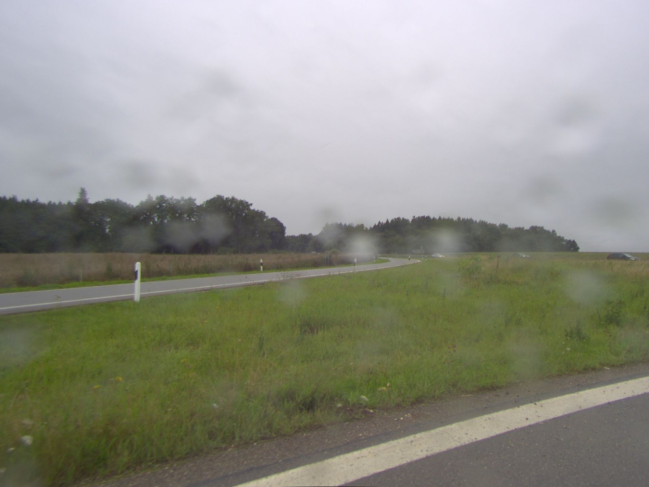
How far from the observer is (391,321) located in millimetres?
7826

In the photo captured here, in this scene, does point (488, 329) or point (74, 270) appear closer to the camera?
point (488, 329)

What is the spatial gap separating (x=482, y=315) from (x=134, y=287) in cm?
869

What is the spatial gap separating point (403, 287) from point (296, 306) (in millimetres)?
3715

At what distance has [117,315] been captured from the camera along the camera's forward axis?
27.2 feet

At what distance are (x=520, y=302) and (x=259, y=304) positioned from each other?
6.33m

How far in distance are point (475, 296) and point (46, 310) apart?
32.3 ft

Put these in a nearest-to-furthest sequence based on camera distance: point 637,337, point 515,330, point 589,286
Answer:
point 637,337 < point 515,330 < point 589,286

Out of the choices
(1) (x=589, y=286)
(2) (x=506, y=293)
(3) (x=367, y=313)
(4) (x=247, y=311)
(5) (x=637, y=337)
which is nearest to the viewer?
(5) (x=637, y=337)

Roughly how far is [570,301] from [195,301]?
9.42 metres

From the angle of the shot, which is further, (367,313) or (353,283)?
(353,283)

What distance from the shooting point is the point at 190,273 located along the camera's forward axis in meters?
22.8

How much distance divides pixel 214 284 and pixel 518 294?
975cm

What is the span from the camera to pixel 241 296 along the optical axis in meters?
11.4

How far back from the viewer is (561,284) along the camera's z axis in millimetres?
12167

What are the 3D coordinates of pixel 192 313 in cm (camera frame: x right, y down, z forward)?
(-300, 153, 912)

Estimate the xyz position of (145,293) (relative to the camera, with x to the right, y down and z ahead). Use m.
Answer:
(-5.19, 1.39, 11.71)

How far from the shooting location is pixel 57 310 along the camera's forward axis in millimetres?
8620

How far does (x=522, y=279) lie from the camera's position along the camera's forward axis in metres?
14.0

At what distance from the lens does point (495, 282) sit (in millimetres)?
12617

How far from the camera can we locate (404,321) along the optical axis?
7.60 metres

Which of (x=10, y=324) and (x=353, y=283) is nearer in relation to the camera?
(x=10, y=324)

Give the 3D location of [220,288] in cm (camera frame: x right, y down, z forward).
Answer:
(-353, 146, 1360)
